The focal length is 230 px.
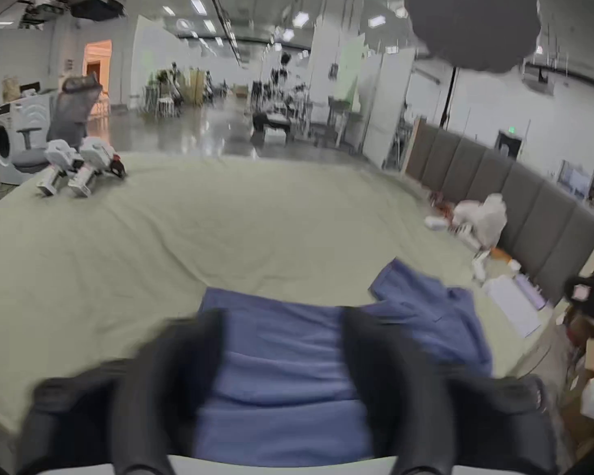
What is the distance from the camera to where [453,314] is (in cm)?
41.7

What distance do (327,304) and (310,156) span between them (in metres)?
2.958

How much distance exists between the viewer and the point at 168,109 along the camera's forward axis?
419.4 centimetres

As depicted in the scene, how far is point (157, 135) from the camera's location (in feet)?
9.900

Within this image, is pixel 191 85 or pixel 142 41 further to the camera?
pixel 191 85

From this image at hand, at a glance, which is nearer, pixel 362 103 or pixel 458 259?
pixel 458 259

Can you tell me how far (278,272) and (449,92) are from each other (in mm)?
1772

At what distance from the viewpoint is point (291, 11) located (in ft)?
15.549

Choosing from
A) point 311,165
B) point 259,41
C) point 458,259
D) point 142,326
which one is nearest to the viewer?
point 142,326

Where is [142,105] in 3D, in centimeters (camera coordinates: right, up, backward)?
(-435.8, 362.7, -475.2)

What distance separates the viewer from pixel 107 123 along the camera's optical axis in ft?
11.392

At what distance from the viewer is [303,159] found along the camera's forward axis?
9.428 feet

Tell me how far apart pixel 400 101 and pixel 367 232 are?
2.614 meters

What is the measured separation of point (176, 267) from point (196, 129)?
4.119 meters

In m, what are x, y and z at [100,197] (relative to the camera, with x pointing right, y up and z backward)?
(-0.619, 0.107, -0.544)

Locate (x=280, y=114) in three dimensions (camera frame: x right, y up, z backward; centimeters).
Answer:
(-28.5, 227.5, -386.3)

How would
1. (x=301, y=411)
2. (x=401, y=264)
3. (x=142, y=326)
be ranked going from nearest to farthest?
(x=301, y=411)
(x=142, y=326)
(x=401, y=264)

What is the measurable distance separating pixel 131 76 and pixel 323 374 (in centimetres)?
738.1

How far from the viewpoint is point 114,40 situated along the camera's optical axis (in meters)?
3.296

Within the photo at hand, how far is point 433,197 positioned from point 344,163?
7.324 ft

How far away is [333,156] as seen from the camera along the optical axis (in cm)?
335.0

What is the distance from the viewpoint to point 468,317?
0.402 metres
